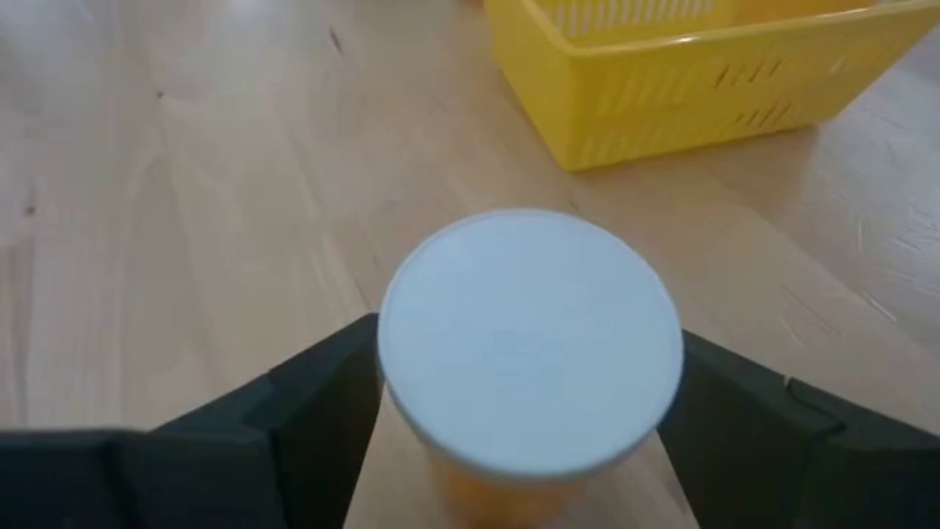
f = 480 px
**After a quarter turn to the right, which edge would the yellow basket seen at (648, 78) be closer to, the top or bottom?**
Bottom.

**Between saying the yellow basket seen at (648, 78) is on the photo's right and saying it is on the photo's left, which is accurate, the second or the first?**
The first.

